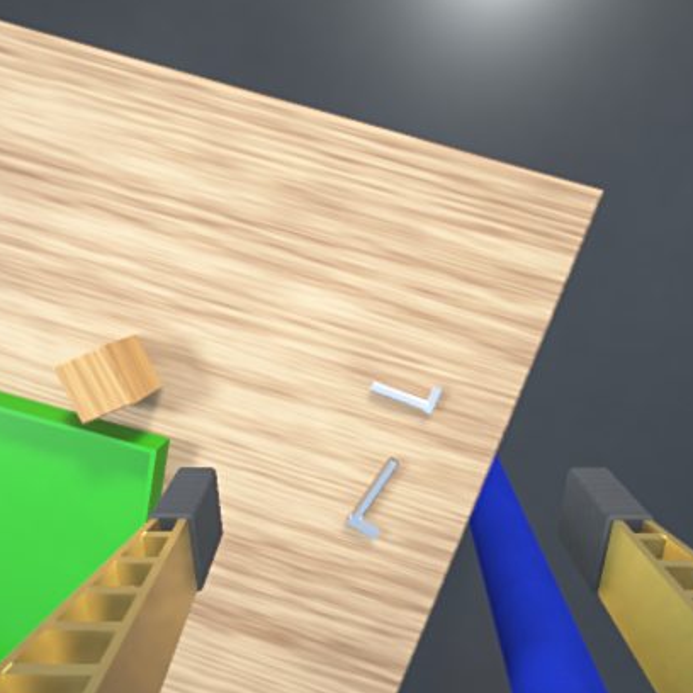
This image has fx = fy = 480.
How far must the fingertips go to be at the hex key at <410, 398>?
=> 20 cm
Estimate how far the surface at <286, 306> sits to the left or right of the gripper tips.
=> left by 5 cm
Robot hand: nearer to the cube or to the surface at <427, 381>?
=> the surface at <427, 381>
Please estimate the fingertips' distance from the hex key at <369, 498>.
=> 23 cm
Tool tip moves 12 cm along its heading. Still short of the surface at <286, 306> afterwards? (Y/N)
=> Y
